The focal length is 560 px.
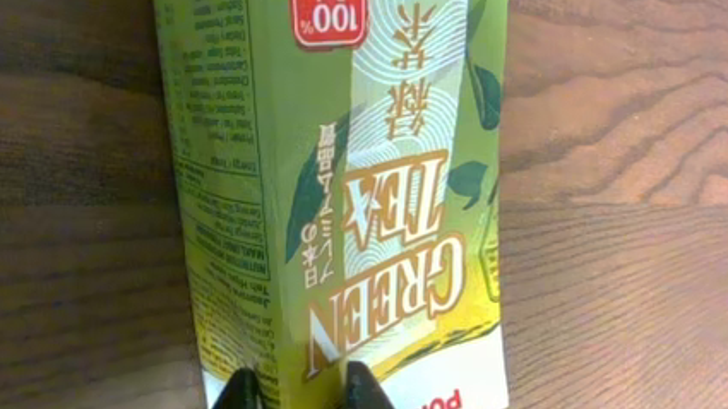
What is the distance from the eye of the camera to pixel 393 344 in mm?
111

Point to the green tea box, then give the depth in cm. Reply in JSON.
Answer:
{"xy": [345, 163], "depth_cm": 9.4}

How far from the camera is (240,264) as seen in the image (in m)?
0.090

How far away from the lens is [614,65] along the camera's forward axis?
232mm

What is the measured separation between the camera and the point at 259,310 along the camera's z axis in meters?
0.089

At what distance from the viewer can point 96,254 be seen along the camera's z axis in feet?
0.311

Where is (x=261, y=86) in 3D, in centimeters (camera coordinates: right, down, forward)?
(-1.5, -1.7, 8.1)

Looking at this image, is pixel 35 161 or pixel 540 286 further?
pixel 540 286

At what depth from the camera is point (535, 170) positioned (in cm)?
20.0

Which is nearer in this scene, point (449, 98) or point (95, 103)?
point (95, 103)

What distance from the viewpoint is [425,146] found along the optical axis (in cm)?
11.0

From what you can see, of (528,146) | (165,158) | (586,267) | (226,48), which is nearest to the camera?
(226,48)

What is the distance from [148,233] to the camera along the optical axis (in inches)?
4.00

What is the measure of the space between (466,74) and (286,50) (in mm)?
46

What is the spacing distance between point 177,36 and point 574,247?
18.5 cm

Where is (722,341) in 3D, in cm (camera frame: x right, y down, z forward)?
(23.3, 9.1, 39.7)

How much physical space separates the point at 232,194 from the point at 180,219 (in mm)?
23

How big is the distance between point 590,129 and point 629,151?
0.129 feet
